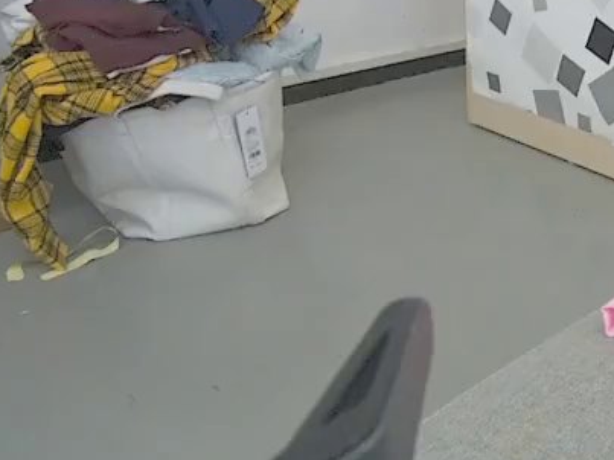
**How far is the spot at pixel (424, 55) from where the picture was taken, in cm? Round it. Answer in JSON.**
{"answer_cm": 202}

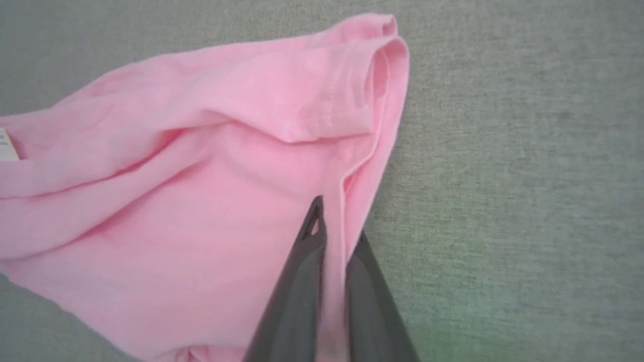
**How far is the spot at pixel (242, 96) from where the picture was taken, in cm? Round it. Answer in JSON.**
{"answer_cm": 11}

